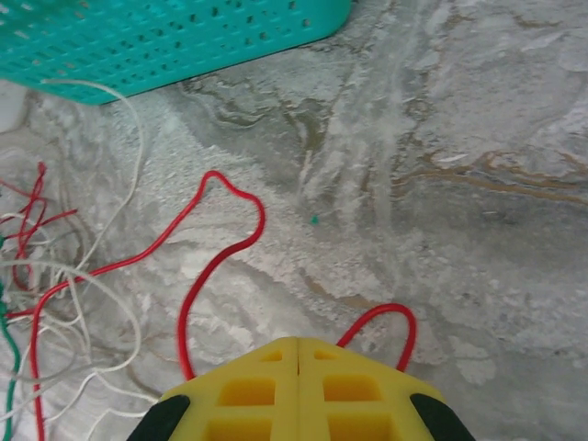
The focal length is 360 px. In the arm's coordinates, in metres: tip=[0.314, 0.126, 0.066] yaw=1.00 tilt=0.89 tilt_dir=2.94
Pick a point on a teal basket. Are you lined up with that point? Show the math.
Teal basket: at (133, 46)
Spot straight below the gripper: (353, 356)
Gap right in the picture ≈ -0.086 m
Gap up in the picture ≈ 0.145 m
Picture right, in the arm's axes = (cos(yaw), sin(yaw)) = (cos(1.00), sin(1.00)) = (0.540, 0.841)
Picture up, in the arm's axes = (-sin(yaw), cos(yaw)) = (-0.841, 0.540)
Move = gap right × picture right + gap up × picture up = -0.086 × (0.540, 0.841) + 0.145 × (-0.841, 0.540) = (-0.168, 0.006) m
Target = tip + move = (0.314, 0.126) + (-0.168, 0.006) = (0.146, 0.132) m
Distance to move = √((-0.168)² + 0.006²) = 0.168 m
Lined up (within 0.02 m)? 0.168 ≥ 0.02, so no
